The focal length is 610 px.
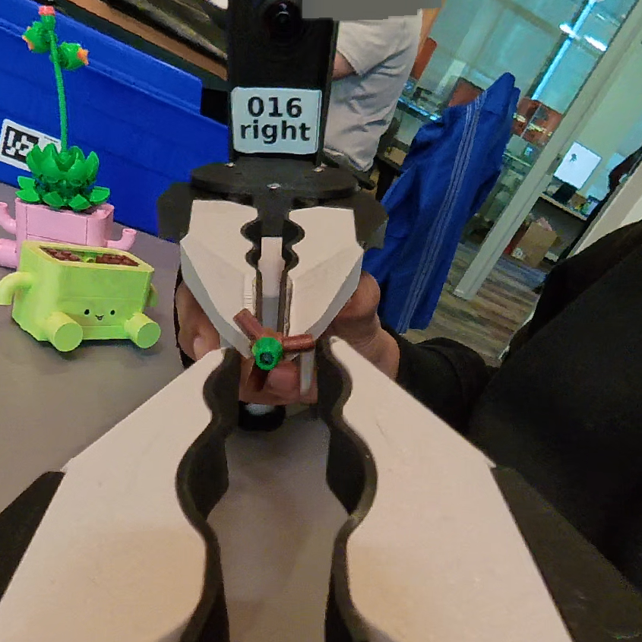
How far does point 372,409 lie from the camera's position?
0.11m

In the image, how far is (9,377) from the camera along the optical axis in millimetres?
274

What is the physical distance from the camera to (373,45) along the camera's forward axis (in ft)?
5.76

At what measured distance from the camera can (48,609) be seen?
0.217 ft

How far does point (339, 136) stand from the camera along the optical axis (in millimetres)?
1902
